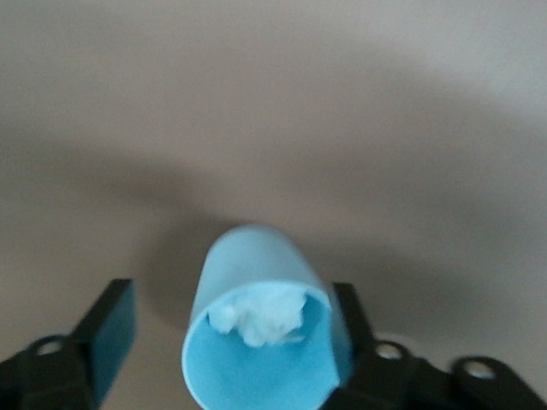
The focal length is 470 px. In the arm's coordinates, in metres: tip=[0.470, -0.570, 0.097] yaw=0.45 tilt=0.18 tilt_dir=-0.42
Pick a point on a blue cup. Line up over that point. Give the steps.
Blue cup: pixel (251, 263)
Where the gripper would land: (221, 211)
Gap right in the picture ≈ 0.012 m
Gap up in the picture ≈ -0.007 m
Picture right, in the arm's axes = (cos(yaw), sin(yaw)) = (cos(0.45), sin(0.45)) = (0.900, 0.435)
Picture up, in the arm's axes = (-sin(yaw), cos(yaw)) = (-0.435, 0.900)
Move = gap right · picture right + gap up · picture up = 0.012 · (0.900, 0.435) + (-0.007) · (-0.435, 0.900) = (0.014, -0.001) m
Target = tip + move = (0.470, -0.570) + (0.014, -0.001) = (0.484, -0.571) m
Length of the move = √(0.014² + (-0.001)²) = 0.014 m
Lined up already (within 0.02 m)? 0.014 < 0.02, so yes
